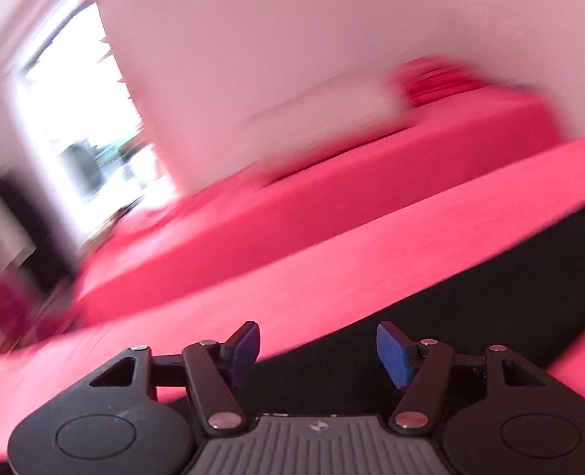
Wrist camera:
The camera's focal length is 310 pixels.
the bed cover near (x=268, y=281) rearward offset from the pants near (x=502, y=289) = 20.2 centimetres
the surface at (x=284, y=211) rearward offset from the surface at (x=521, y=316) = 65.8 centimetres
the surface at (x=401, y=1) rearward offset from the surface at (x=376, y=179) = 29.3 centimetres
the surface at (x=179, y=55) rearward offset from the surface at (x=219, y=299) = 86.1 centimetres
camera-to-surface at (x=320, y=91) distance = 86.4 centimetres
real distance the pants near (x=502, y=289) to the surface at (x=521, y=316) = 2.7 centimetres
